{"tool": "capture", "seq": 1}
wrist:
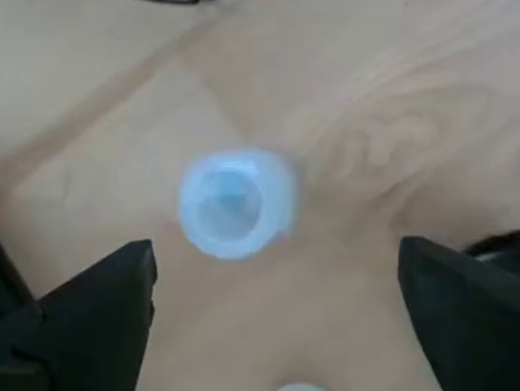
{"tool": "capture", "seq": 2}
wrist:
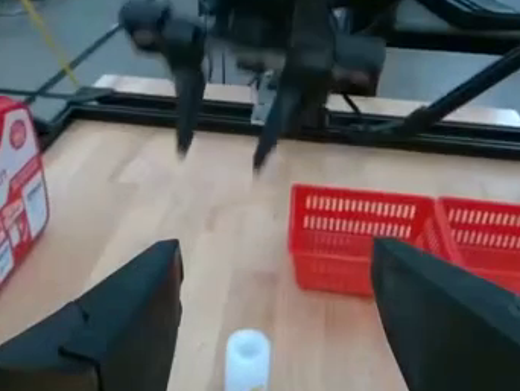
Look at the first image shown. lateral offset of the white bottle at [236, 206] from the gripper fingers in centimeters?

left 0.9

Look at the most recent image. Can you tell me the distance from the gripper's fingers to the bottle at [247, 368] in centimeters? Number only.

27.3

